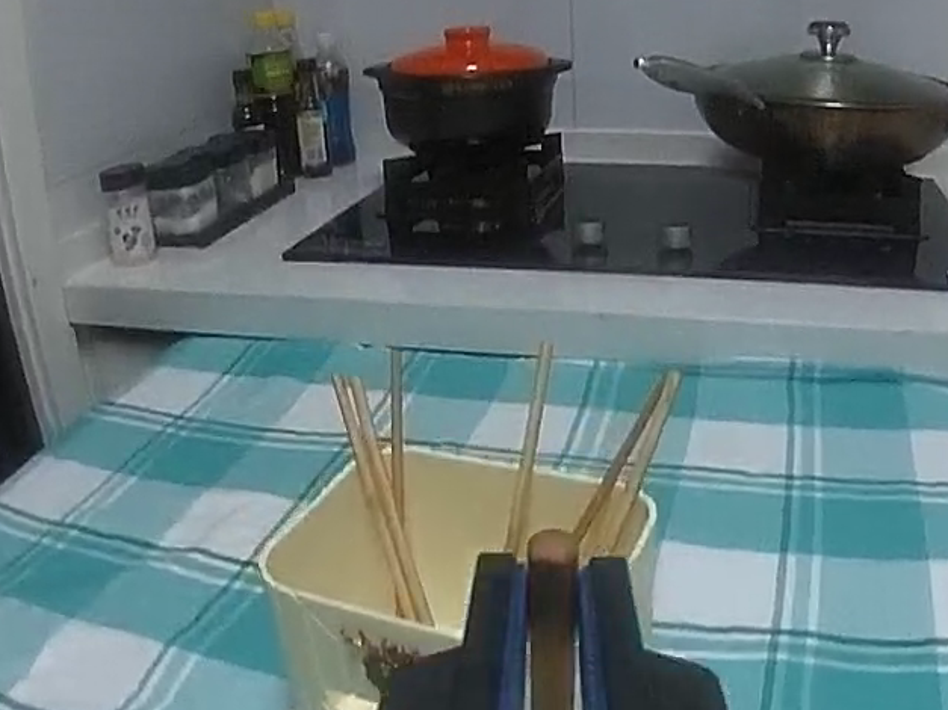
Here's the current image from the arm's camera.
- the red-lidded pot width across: 8 inches.
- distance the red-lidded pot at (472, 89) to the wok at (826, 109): 15 inches.
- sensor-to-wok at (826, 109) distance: 35 inches.
